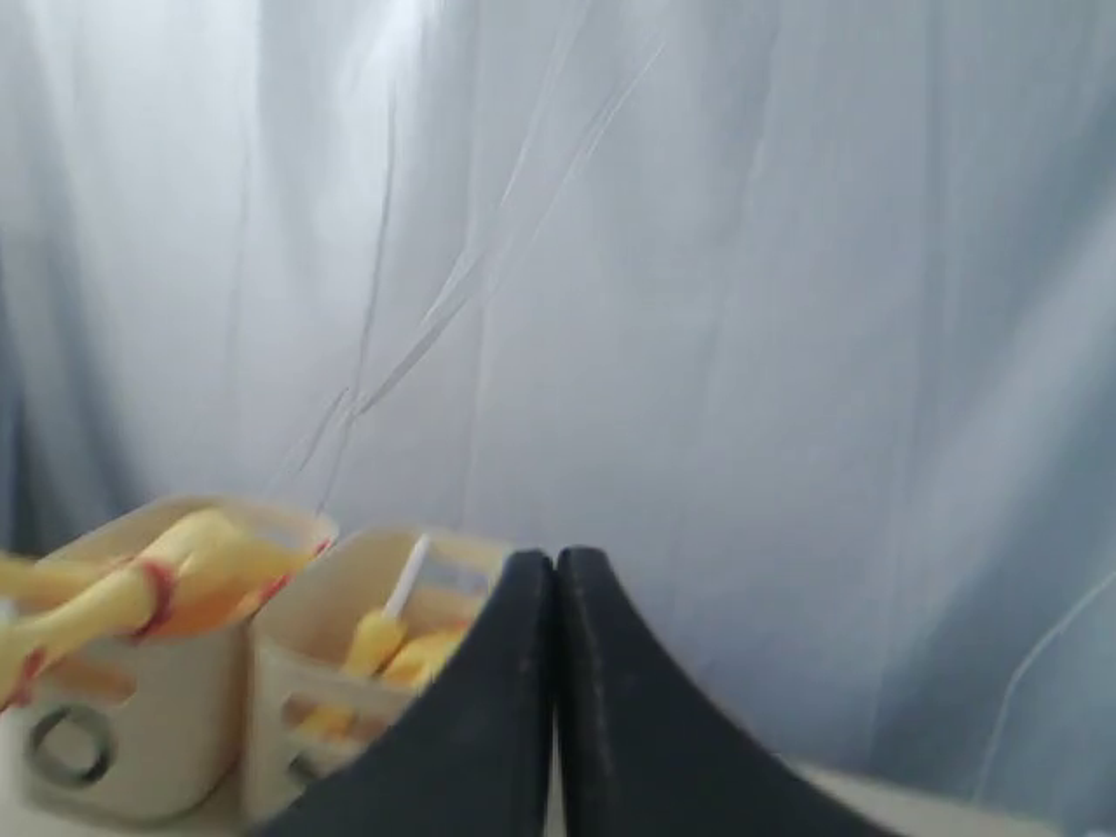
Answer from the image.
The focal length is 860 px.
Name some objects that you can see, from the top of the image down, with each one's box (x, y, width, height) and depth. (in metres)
- white curtain: [0, 0, 1116, 827]; 0.833 m
- beige plastic bin: [14, 497, 323, 326]; 0.596 m
- yellow rubber chicken toy: [0, 509, 314, 201]; 0.599 m
- beige plastic bin: [242, 530, 269, 293]; 0.694 m

